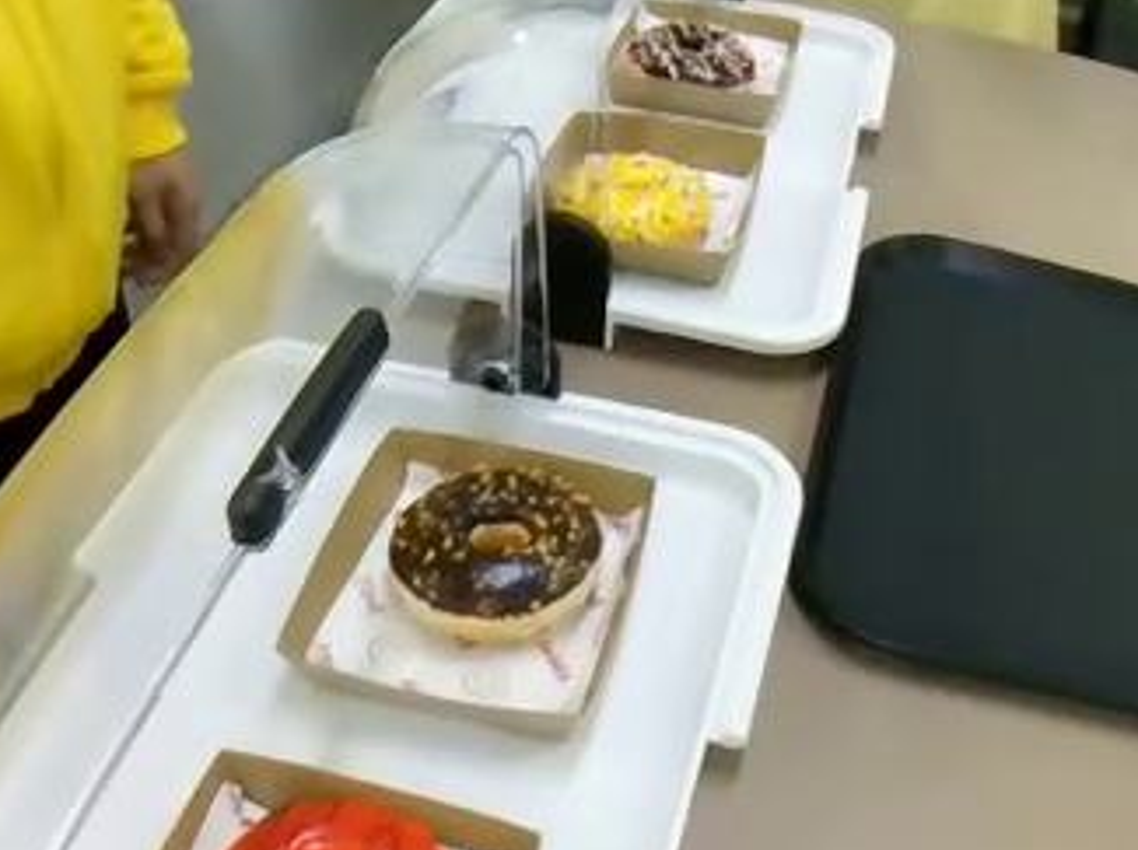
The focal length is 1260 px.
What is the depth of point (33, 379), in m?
0.68
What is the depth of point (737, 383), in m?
0.67
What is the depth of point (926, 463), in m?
0.63
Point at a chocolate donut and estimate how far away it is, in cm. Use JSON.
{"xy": [495, 554], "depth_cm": 54.1}
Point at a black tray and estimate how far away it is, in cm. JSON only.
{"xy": [1045, 477], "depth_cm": 62.8}
